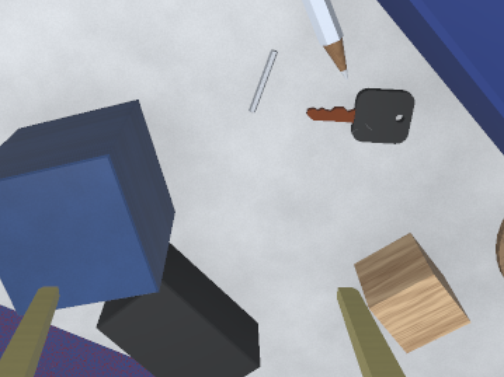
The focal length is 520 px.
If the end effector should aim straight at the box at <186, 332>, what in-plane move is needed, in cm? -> Left: 0.5 centimeters; down: 9.1 centimeters
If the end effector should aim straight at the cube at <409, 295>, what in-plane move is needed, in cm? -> Right: 9.6 centimeters; down: 5.9 centimeters
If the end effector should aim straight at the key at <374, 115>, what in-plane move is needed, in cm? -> Right: 8.0 centimeters; up: 1.5 centimeters
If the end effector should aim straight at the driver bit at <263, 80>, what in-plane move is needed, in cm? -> Right: 3.0 centimeters; up: 3.0 centimeters
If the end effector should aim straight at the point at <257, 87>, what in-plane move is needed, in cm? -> Right: 2.8 centimeters; up: 2.6 centimeters
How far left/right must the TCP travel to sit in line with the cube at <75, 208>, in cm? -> Left: 4.6 centimeters
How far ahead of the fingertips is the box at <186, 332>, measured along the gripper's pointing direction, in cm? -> 7.2 centimeters
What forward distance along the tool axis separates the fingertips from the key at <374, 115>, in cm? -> 9.8 centimeters
